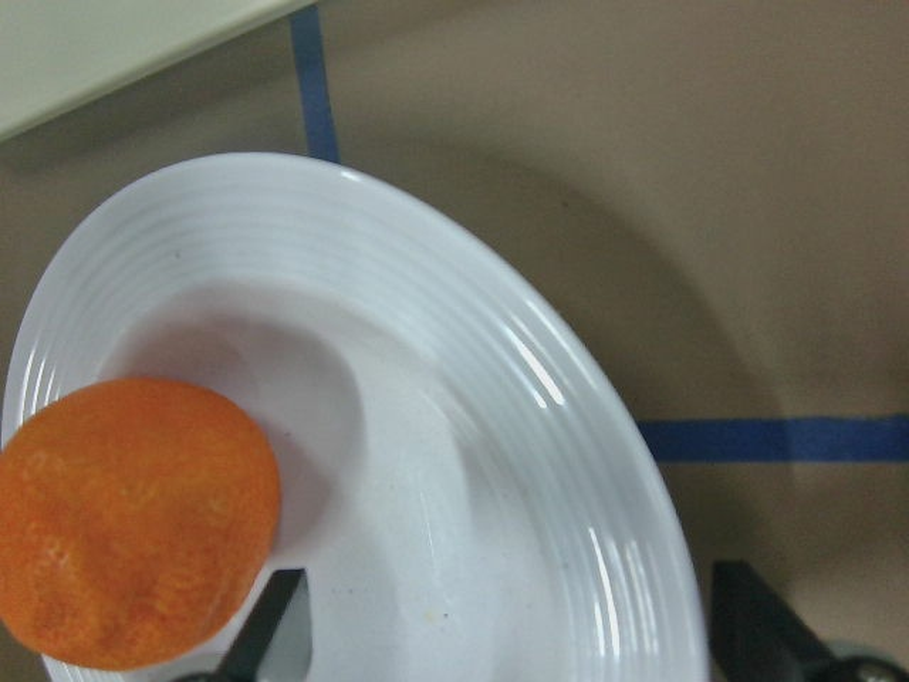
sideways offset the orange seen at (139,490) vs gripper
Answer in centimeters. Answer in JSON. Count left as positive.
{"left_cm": 8.7}

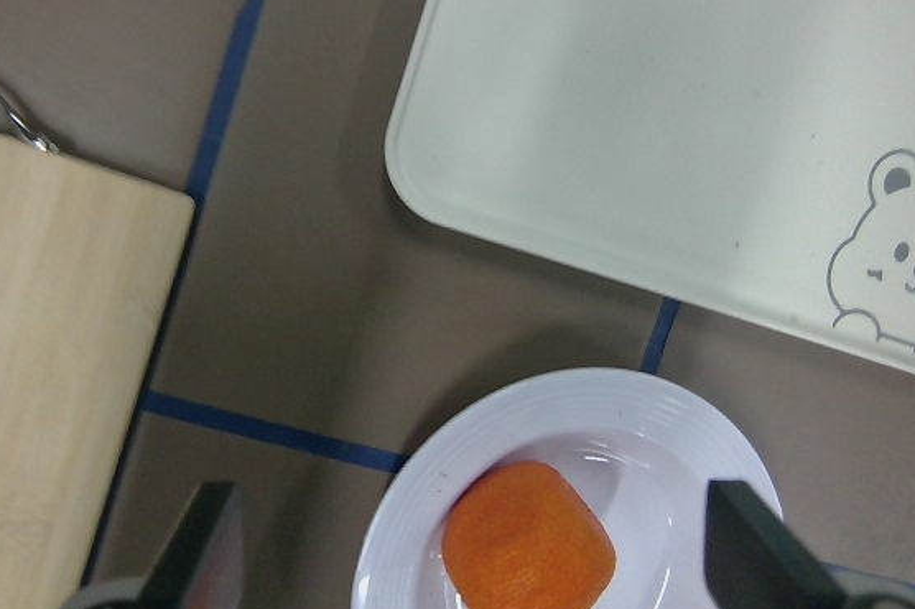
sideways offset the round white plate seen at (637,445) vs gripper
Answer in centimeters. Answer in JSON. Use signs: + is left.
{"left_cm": -9.9}

